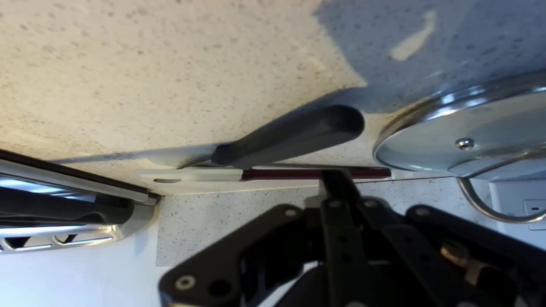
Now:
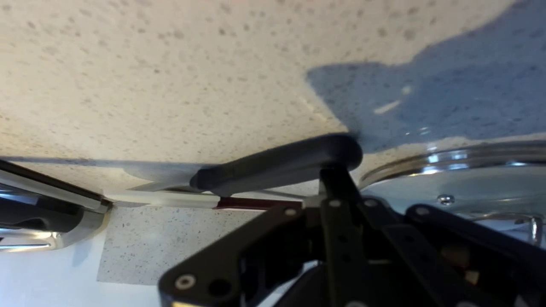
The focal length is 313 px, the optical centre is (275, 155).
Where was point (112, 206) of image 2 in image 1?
[160, 198]
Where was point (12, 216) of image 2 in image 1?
[72, 212]
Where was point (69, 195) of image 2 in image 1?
[118, 190]
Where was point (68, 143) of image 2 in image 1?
[98, 138]
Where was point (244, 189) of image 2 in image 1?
[259, 163]
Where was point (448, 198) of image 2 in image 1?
[466, 142]
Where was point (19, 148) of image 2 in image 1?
[63, 150]
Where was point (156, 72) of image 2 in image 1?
[140, 54]
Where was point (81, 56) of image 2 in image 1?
[73, 49]
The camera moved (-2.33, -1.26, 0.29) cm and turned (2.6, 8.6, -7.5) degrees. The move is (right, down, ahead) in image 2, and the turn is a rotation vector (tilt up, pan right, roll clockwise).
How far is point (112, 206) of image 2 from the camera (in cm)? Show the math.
In image 1: (160, 198)
Lens distortion: small
Without the rotation = (160, 198) rotated by (-2.6, -8.6, 7.5) degrees = (96, 196)
Shift in x = 96 − 112 = -16 px
Pixels from centre = 96 − 275 = -179 px
Depth = (focal length × move right − pixels from centre × move ahead) ÷ shift = (313 × (-2.33) − (-179) × 0.29) ÷ (-16) = (-729.29 − (-51.91)) ÷ (-16) = -677.38 ÷ (-16) = 42.3 cm
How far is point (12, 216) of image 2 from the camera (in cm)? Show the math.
In image 1: (72, 212)
Lens distortion: small
Without the rotation = (72, 212) rotated by (-2.6, -8.6, 7.5) degrees = (-12, 201)
Shift in x = -12 − 12 = -24 px
Pixels from centre = -12 − 275 = -287 px
Depth = (focal length × move right − pixels from centre × move ahead) ÷ shift = (313 × (-2.33) − (-287) × 0.29) ÷ (-24) = (-729.29 − (-83.23)) ÷ (-24) = -646.06 ÷ (-24) = 26.9 cm
